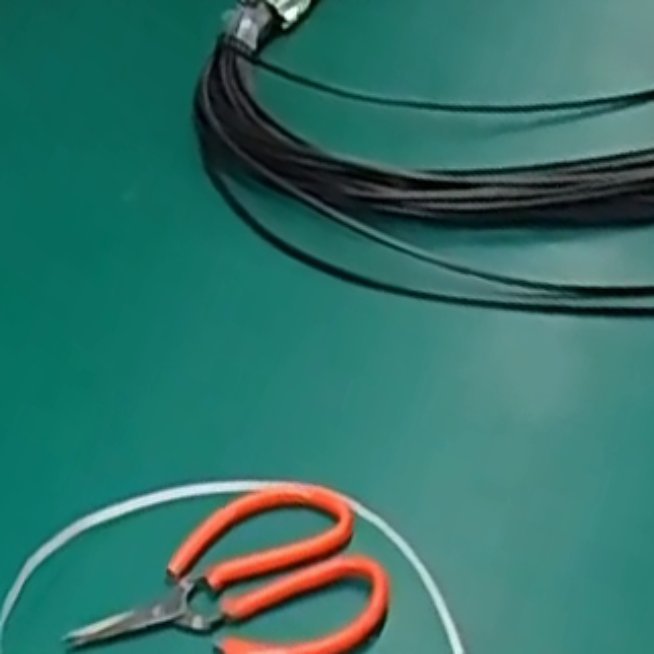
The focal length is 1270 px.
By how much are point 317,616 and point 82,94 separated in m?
0.446

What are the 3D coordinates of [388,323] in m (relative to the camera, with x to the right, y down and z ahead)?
(0.028, -0.002, 0.599)

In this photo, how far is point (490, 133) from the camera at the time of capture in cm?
69.2

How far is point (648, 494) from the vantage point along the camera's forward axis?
0.497 metres

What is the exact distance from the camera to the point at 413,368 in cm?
58.3

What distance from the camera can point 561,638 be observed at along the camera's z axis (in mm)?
473

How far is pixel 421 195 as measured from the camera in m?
0.649

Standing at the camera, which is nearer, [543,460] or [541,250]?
[543,460]

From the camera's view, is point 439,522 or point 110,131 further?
point 110,131

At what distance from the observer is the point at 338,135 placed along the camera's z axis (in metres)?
0.680

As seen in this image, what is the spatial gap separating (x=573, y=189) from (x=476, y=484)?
19.0 centimetres

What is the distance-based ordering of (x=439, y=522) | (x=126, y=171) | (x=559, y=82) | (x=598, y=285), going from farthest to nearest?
(x=559, y=82), (x=126, y=171), (x=598, y=285), (x=439, y=522)

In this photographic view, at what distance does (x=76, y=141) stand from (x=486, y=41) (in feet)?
0.893

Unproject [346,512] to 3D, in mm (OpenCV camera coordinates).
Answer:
(7, 71, 495)

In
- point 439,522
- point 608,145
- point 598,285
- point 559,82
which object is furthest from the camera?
point 559,82

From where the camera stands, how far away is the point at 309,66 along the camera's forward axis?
0.767m

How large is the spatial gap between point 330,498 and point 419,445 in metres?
0.061

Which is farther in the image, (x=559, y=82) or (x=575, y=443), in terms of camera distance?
(x=559, y=82)

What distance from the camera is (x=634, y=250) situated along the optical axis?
620mm

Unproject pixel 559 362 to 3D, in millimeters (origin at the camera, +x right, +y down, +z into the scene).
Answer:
(100, 15, 567)

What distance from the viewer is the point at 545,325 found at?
584 mm

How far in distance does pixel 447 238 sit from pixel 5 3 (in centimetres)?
44.0

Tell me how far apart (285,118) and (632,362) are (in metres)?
0.237
